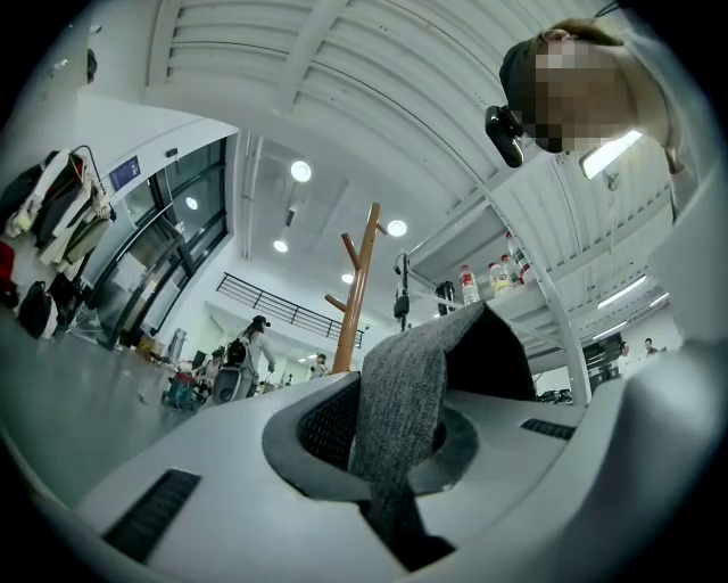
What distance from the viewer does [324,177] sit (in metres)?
3.372

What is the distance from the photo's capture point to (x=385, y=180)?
128.5cm

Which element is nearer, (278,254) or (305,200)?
(305,200)

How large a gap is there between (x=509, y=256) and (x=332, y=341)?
18.337 ft

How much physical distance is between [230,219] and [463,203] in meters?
5.581

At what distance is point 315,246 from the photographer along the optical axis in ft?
16.817

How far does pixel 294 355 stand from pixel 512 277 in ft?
20.910

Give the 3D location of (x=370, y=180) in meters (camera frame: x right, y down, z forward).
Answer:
(0.059, -0.923, 1.298)

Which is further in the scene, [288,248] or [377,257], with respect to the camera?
[288,248]

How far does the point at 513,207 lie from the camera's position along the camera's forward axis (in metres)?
1.371

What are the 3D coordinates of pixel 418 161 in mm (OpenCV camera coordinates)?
(489, -1155, 1284)

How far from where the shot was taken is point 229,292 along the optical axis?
475.0 cm

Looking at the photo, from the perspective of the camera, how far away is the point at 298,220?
4.409 m

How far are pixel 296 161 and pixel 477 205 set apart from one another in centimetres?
399.2

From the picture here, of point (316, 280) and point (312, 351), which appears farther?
point (316, 280)

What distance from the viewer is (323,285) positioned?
21.192 ft

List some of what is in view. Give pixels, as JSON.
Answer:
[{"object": "backpack strap", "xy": [408, 364]}]

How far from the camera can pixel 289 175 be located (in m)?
3.402
